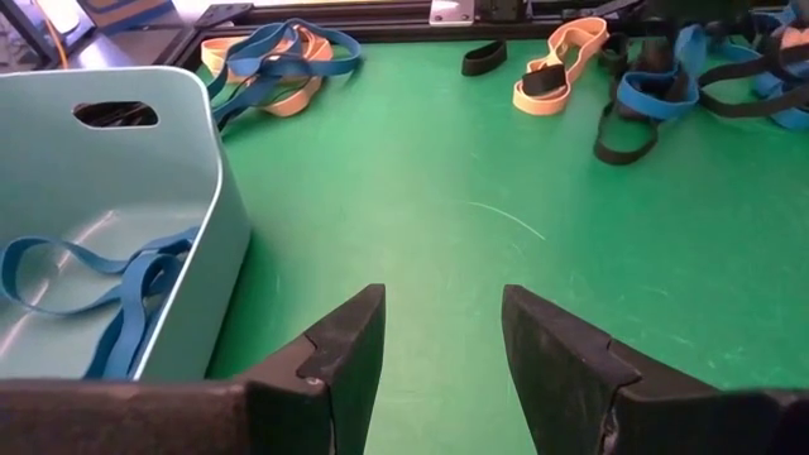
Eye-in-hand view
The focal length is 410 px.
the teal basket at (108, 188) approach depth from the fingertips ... 21.0 cm
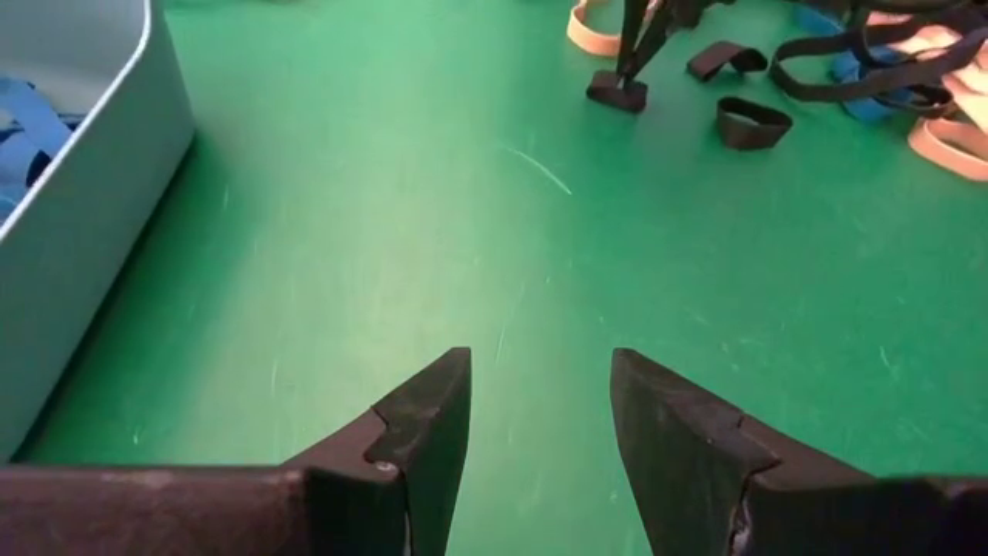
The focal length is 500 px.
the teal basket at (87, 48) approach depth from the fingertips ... 20.4 cm
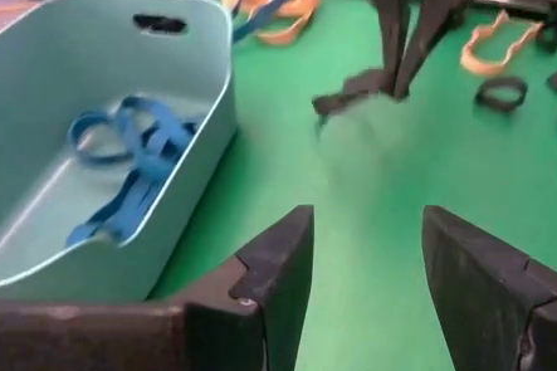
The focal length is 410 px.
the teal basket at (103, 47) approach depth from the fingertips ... 31.6 cm
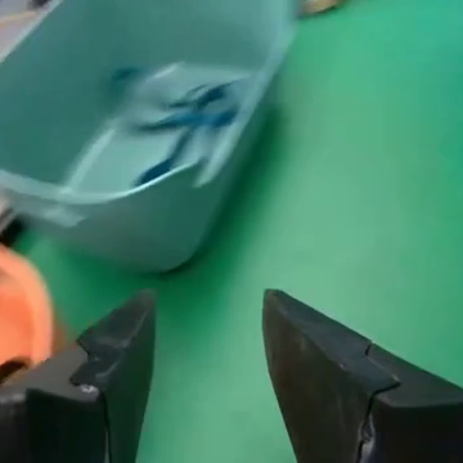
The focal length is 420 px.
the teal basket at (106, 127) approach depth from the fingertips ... 33.2 cm
